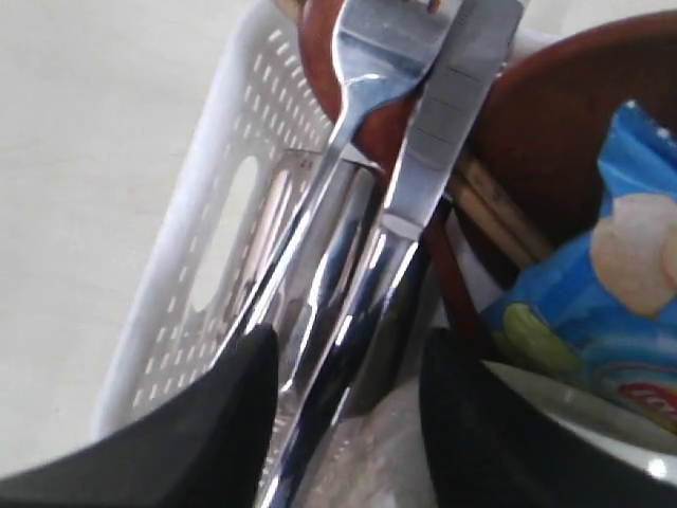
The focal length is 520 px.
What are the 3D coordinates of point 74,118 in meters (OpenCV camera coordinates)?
(-0.126, -0.056, 0.253)

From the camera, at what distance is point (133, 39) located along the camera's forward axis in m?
0.252

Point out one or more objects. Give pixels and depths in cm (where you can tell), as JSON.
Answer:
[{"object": "round brown plate", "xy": [570, 116], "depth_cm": 12.5}, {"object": "steel knife", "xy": [455, 106]}, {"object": "wooden chopsticks", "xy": [497, 217], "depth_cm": 15.5}, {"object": "reddish-brown wooden spoon", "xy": [382, 126], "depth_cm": 13.1}, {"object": "steel fork", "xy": [371, 64]}]

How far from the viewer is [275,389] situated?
116mm

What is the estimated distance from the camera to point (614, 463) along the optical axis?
6.7 cm

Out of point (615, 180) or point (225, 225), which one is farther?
point (225, 225)

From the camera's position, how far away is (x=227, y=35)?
0.797 ft

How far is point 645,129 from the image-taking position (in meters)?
0.109

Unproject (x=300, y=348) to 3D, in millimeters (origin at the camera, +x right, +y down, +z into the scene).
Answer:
(-11, 36, 163)

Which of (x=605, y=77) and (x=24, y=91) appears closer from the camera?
(x=605, y=77)

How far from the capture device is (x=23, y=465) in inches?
9.46

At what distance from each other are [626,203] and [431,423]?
0.207 ft

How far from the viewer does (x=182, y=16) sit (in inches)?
9.79

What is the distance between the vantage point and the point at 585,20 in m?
0.219

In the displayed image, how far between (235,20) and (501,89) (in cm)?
15.9

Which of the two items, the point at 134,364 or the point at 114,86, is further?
the point at 114,86

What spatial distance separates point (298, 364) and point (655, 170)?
0.108 meters

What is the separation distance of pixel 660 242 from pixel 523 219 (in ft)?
0.152
